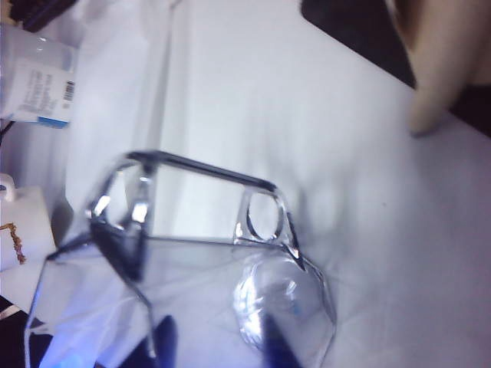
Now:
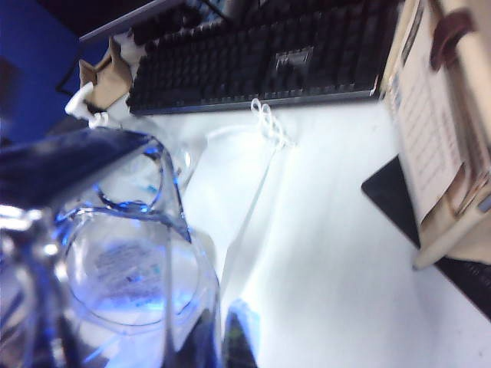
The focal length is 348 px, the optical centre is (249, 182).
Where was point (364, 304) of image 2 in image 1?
[330, 222]
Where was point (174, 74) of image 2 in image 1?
out of view
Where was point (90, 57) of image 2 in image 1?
out of view
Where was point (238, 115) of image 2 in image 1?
out of view
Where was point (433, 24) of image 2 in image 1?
out of view
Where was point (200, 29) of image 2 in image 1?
out of view
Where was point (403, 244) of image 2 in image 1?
[384, 92]
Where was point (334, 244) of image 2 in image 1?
[271, 131]
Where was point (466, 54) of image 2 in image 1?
out of view
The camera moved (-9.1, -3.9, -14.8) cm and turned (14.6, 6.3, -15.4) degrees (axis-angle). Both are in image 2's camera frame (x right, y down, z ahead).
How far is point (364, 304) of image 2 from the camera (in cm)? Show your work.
Match in image 1: (330, 222)
Lens distortion: small
With the camera's turn undone = (330, 222) rotated by (-14.6, -6.3, 15.4) degrees = (269, 331)
Shift in x = 269 - 364 = -95 px
Pixels from centre = 269 - 249 = 20 px
Depth = (focal length · move right - pixels from centre · move ahead) / shift = (348 · (-9.1) - 20 · (-14.8)) / (-95) = (-3166.8 - (-296)) / (-95) = -2870.8 / (-95) = 30.2 cm
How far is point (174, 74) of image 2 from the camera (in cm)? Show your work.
Match in image 1: out of view, so can't triangulate
Estimated depth ≈ 55.4 cm
